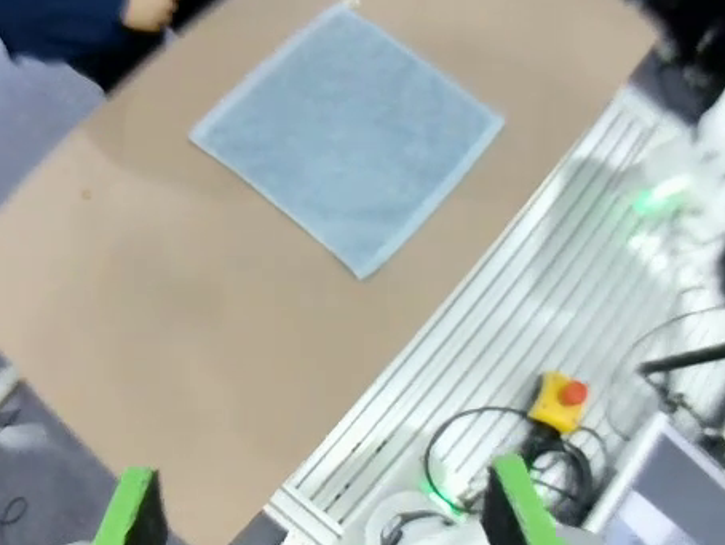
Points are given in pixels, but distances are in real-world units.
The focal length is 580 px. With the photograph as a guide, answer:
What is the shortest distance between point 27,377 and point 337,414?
45.0cm

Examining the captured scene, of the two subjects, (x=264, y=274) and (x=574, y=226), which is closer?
(x=264, y=274)

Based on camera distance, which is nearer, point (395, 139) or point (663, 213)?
point (395, 139)

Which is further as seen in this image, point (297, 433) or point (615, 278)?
point (615, 278)

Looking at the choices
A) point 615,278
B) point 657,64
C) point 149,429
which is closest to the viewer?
point 149,429

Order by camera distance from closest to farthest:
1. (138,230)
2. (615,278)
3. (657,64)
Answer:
(138,230), (615,278), (657,64)

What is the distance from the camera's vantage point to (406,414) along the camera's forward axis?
2.933 ft

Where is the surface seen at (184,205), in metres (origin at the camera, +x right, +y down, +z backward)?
(-0.254, -0.099, -0.802)

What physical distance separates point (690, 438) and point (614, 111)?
0.636 meters

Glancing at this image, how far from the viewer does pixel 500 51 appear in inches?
35.66

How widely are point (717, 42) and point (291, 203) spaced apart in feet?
6.077

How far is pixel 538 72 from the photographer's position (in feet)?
2.962

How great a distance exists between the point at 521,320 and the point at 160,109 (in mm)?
672

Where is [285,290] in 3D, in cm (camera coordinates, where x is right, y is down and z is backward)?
(-10.5, 2.3, -78.4)

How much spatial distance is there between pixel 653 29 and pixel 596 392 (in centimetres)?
69.3

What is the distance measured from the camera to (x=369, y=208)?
2.693ft

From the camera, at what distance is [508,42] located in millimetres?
913

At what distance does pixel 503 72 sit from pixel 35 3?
72.1cm

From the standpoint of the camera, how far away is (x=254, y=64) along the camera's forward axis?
86.6 cm

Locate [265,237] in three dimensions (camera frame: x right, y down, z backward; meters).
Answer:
(-0.134, -0.050, -0.800)

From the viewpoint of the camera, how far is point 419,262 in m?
0.807

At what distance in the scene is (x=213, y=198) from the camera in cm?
80.8

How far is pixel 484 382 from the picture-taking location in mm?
915
